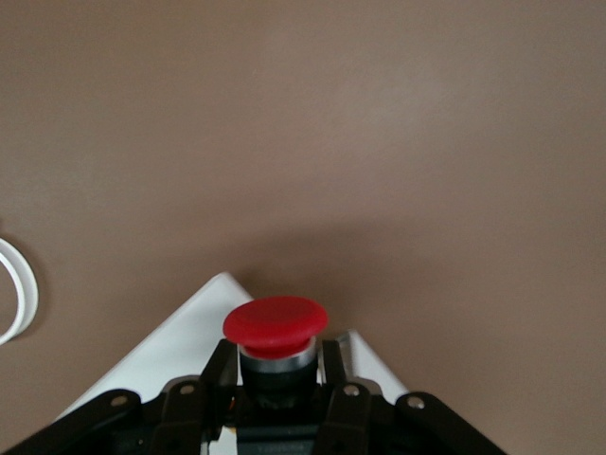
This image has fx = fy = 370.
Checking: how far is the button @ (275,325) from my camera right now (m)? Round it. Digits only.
0.13
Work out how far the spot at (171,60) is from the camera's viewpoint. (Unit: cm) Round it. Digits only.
43
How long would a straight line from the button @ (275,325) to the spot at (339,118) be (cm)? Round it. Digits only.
34
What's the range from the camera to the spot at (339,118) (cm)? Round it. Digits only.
43
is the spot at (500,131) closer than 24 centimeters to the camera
No
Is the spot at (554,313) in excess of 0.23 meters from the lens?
Yes
